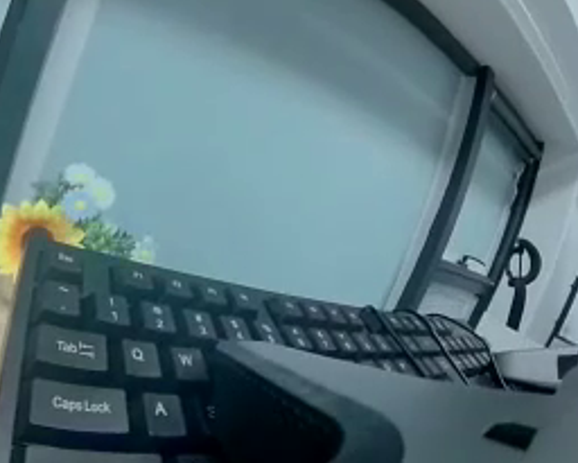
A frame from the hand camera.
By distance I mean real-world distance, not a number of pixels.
| the spot at pixel (x=254, y=217) → the spot at pixel (x=337, y=211) length | 0.331 metres |
| proximity winner the spot at pixel (x=181, y=66) vs the spot at pixel (x=249, y=269) | the spot at pixel (x=181, y=66) |
| range to the spot at pixel (x=215, y=41) | 0.841 metres |
| closer: the spot at pixel (x=254, y=217) or the spot at pixel (x=337, y=211) | the spot at pixel (x=254, y=217) |
| measured depth of the spot at pixel (x=161, y=152) | 0.856 metres |
| camera-to-spot at pixel (x=190, y=195) distance | 0.946 metres |
